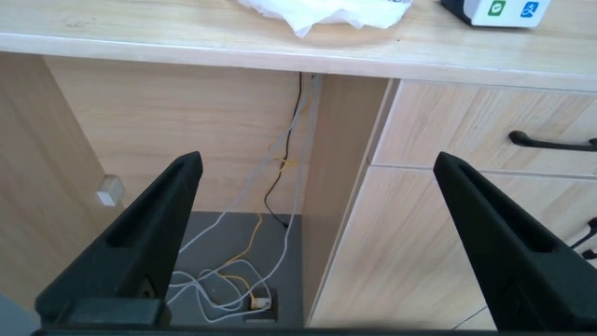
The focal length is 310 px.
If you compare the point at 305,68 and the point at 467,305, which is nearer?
the point at 305,68

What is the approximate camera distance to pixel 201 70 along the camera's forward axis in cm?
83.4

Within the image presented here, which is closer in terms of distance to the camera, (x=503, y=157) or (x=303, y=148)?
(x=503, y=157)

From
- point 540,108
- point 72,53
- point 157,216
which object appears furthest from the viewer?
point 540,108

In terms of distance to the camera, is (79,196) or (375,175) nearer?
(375,175)

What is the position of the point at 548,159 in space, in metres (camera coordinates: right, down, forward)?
(0.328, -0.021, 0.408)

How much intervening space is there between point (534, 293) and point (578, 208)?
56.5 centimetres

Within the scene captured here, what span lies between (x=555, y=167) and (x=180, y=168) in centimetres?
49.7

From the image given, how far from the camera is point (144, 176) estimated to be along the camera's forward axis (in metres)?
1.15

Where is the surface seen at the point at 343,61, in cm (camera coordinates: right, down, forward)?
(4.4, -11.3, 30.7)

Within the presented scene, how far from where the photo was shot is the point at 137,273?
77 mm

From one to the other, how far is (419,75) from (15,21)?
407mm

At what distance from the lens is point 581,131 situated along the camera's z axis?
373 mm

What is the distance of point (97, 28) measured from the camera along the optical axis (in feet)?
1.01

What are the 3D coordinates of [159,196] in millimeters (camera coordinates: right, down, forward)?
(-47, 7, 102)

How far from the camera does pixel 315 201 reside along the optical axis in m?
0.88

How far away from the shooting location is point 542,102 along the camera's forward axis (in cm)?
34.3

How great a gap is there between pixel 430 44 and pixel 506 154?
7.10 inches

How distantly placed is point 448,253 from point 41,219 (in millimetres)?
1019

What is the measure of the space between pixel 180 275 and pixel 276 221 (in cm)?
41.3

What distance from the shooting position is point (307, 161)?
1080mm

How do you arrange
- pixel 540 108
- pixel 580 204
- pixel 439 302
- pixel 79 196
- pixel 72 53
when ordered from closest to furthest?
pixel 72 53 < pixel 540 108 < pixel 580 204 < pixel 439 302 < pixel 79 196

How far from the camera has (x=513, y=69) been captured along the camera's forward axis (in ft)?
1.05
